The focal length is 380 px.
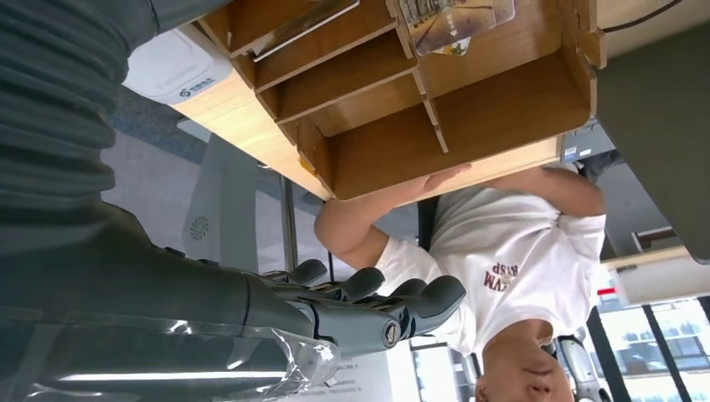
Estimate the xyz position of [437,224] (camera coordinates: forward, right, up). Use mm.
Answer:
(957, 210, -66)

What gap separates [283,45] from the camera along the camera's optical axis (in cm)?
23.4

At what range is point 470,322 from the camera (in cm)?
87.3

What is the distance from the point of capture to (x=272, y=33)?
0.719ft

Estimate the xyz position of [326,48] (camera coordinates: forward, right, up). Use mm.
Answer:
(224, -17, 90)

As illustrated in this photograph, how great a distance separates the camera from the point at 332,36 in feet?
0.739

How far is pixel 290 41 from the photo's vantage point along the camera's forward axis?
230mm

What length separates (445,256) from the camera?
0.894 metres

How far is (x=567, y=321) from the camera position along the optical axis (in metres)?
0.895

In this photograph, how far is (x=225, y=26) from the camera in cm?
22.4
